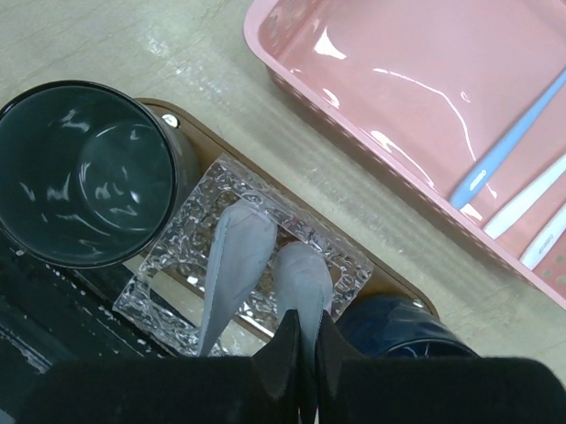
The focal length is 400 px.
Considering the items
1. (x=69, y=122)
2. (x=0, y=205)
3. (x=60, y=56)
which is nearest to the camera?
(x=0, y=205)

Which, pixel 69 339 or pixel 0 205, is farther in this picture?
pixel 69 339

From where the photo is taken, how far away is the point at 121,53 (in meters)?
0.301

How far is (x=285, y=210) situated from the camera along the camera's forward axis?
0.208 m

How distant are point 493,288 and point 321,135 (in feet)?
0.633

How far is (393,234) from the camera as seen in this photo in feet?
1.035

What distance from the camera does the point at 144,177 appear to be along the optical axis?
0.275 metres

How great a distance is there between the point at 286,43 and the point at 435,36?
115 mm

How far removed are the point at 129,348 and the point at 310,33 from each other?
0.281m

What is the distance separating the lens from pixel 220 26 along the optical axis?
0.299m

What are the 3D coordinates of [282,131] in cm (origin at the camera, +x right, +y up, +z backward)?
(0.0, 6.2, -30.7)

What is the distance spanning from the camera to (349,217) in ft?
1.030

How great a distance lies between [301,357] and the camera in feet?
0.357

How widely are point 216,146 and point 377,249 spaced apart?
0.484 ft

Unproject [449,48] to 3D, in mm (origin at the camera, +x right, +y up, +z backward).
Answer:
(128, 126, -298)

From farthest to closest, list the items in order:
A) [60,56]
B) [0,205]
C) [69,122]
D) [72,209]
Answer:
[60,56] → [72,209] → [69,122] → [0,205]

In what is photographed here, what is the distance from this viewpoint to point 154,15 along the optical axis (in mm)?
299

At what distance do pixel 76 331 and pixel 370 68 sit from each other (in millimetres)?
305

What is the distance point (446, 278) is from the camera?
319mm

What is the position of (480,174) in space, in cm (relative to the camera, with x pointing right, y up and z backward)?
(15.5, 3.0, -30.0)

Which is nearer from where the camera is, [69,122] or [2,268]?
[69,122]

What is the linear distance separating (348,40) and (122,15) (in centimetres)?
16.6

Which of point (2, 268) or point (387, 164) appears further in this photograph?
point (2, 268)
